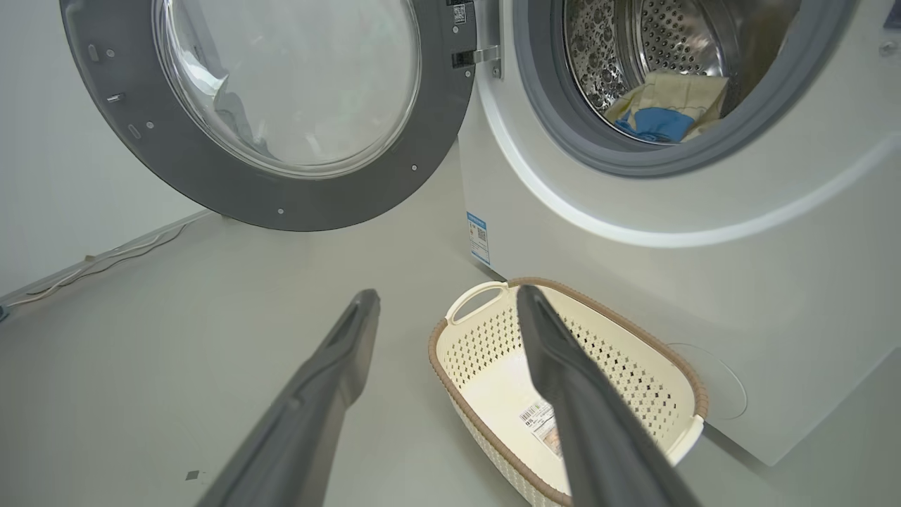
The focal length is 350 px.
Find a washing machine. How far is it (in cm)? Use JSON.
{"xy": [633, 281], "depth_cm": 42.9}
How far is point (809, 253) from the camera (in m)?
0.264
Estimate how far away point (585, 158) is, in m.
0.428
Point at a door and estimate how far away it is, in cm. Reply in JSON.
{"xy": [211, 176], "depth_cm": 41.3}
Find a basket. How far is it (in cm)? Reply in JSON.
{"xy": [648, 380], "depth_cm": 41.6}
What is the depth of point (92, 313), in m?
0.826
